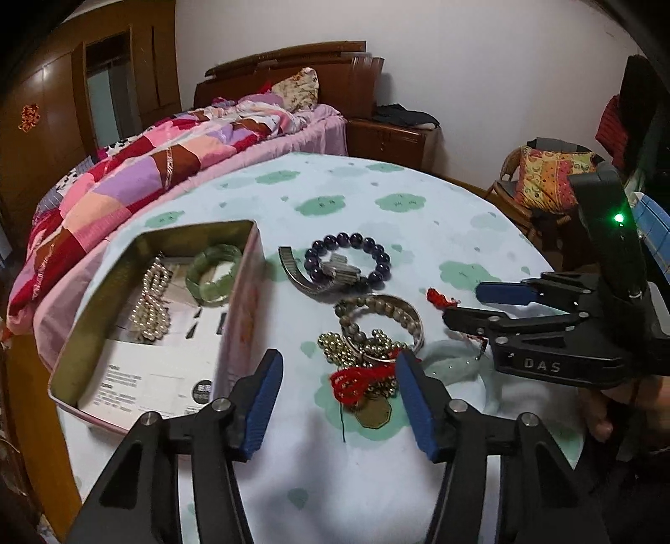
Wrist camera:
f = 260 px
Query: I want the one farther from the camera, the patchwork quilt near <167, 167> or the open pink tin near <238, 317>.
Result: The patchwork quilt
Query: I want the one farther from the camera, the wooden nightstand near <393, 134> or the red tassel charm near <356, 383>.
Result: The wooden nightstand
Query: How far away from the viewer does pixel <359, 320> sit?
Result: 20.2 centimetres
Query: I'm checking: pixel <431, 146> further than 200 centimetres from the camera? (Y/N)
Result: N
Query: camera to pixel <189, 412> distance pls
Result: 13.7 centimetres
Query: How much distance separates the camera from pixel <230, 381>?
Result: 12.9 centimetres
